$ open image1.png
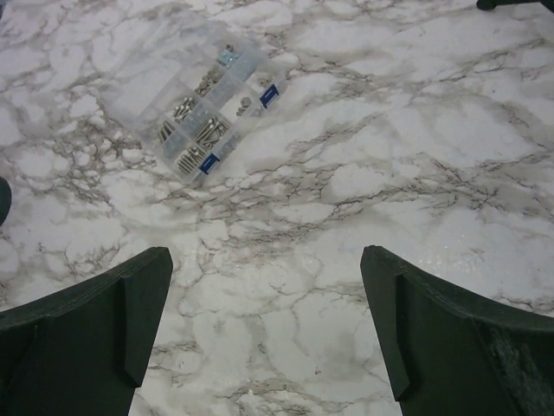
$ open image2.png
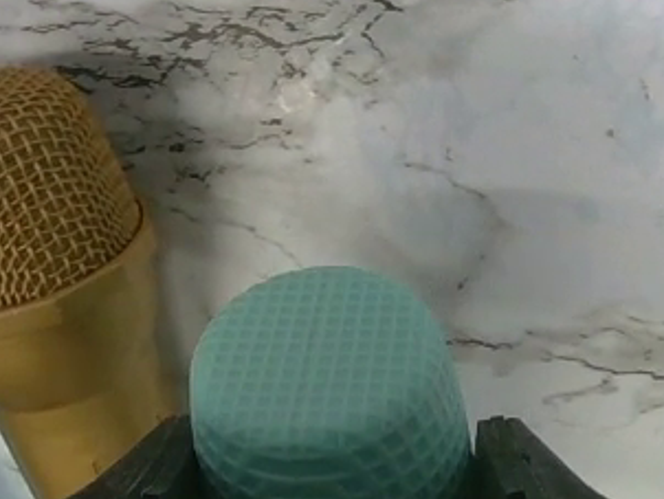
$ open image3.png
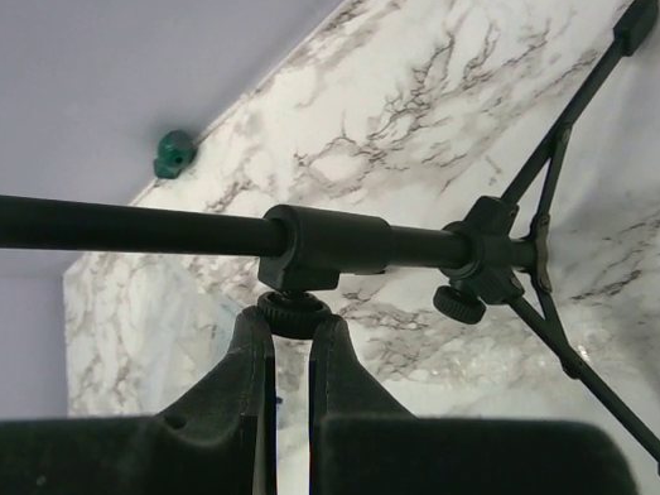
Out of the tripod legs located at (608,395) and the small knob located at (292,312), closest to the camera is the small knob.
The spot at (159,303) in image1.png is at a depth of 134 millimetres.
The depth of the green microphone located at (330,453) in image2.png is 120 millimetres.
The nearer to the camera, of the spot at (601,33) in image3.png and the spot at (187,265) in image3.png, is the spot at (601,33) in image3.png.
